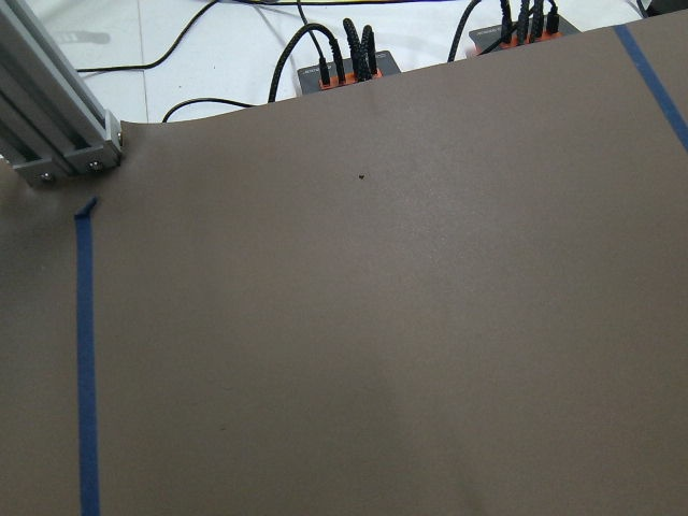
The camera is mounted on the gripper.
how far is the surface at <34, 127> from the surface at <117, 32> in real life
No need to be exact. 31 cm.
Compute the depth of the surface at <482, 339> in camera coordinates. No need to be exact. 28 cm.
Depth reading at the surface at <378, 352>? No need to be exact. 28 cm.
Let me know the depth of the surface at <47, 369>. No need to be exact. 29 cm.
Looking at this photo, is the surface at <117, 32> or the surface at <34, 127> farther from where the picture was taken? The surface at <117, 32>.
